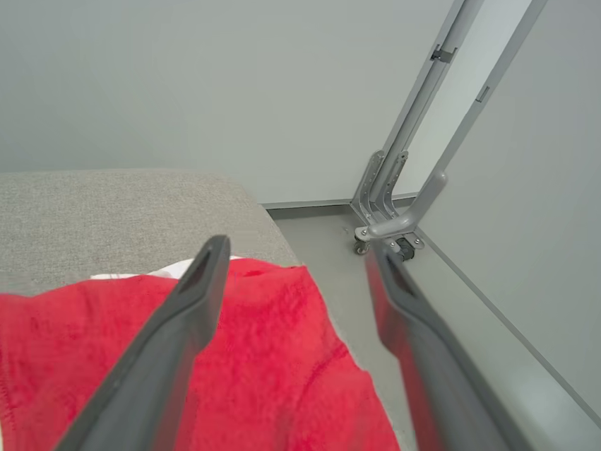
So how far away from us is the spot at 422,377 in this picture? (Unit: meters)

Around 0.068 meters.

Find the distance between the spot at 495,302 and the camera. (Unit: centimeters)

Around 77.4 centimeters.

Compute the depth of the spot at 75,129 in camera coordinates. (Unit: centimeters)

Around 56.8 centimeters.

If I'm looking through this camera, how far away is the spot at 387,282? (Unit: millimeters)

Around 89 millimeters.

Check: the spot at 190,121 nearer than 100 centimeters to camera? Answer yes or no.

Yes.

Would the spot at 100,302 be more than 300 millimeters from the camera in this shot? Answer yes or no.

No.

